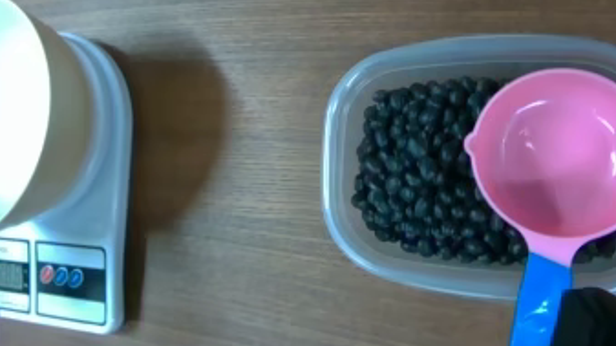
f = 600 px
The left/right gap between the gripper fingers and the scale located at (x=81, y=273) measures 6 inches to the left.
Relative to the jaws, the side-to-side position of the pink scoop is 5 inches to the right.
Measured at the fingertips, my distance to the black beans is 9 inches.
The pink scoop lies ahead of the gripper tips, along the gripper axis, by 6 inches.
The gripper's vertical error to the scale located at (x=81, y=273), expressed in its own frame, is 9 inches down.
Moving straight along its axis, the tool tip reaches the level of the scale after 10 inches.
